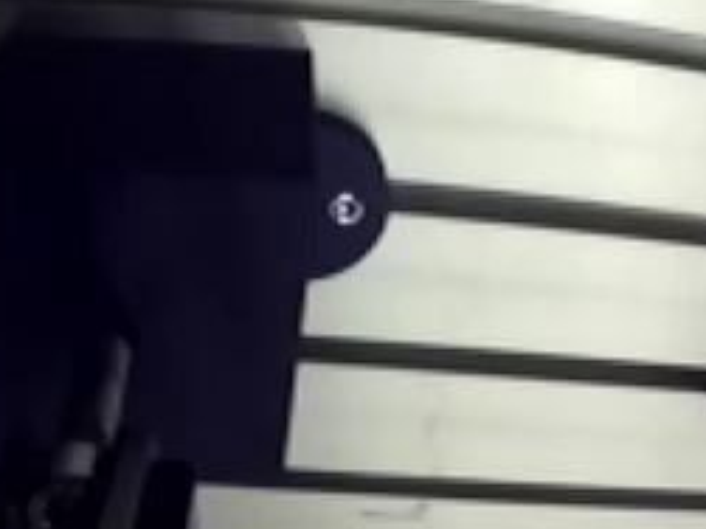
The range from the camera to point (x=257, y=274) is 20.4 cm.
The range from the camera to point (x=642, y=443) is 32.6 cm.
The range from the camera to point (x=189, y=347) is 21.2 cm.
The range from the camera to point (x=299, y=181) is 19.5 cm.
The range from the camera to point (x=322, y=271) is 27.4 cm.
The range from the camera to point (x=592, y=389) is 31.4 cm.
